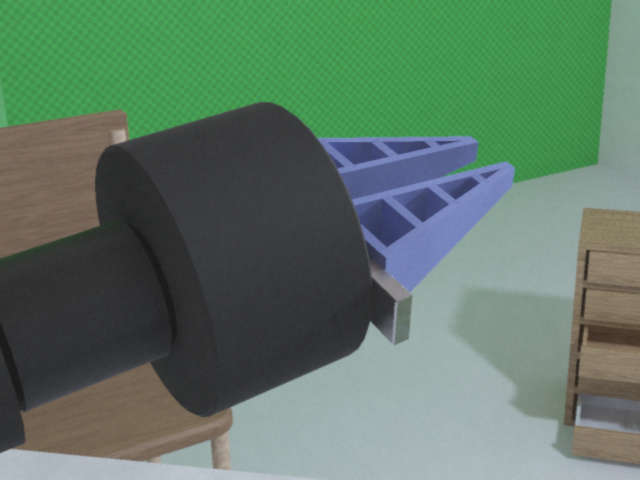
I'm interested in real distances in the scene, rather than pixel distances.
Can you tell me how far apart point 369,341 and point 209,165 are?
2410mm

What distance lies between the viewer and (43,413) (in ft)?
4.96

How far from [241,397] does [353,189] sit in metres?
0.08

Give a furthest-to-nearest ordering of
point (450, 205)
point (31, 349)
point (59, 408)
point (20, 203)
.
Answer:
1. point (20, 203)
2. point (59, 408)
3. point (450, 205)
4. point (31, 349)

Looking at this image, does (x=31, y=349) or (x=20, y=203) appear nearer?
(x=31, y=349)

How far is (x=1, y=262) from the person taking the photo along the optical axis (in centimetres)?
26.0

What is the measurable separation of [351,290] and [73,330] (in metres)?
0.07

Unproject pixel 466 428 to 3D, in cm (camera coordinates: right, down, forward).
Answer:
(33.8, 43.5, 225.2)

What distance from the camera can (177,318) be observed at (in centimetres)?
27.0

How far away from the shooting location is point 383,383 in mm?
2444

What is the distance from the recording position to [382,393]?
2.40 meters

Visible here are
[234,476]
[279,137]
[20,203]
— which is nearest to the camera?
[279,137]

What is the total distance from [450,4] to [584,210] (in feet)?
4.46

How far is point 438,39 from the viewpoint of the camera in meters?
3.39

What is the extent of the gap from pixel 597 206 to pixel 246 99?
1.35 m

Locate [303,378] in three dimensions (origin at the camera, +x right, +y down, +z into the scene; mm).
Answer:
(-42, 352, 2477)

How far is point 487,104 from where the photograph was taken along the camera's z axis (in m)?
3.59

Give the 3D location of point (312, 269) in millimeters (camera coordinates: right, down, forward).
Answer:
(-2, 8, 261)

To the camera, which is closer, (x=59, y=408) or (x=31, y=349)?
(x=31, y=349)

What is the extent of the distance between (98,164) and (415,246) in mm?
97

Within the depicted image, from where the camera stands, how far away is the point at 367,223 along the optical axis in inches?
12.00

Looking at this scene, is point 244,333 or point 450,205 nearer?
point 244,333

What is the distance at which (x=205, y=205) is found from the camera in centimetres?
25.3
